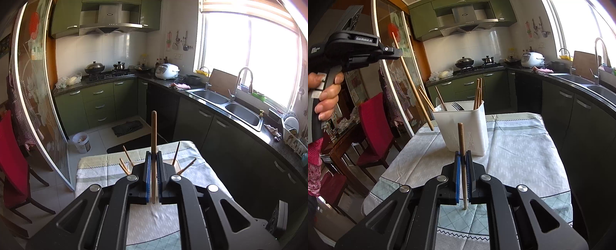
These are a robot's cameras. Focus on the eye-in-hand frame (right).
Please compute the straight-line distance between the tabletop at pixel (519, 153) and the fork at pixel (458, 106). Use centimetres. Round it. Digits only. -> 24
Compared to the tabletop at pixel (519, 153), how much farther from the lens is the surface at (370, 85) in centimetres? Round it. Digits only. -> 182
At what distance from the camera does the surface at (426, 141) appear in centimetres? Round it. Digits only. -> 50
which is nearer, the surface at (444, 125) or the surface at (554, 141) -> surface at (444, 125)
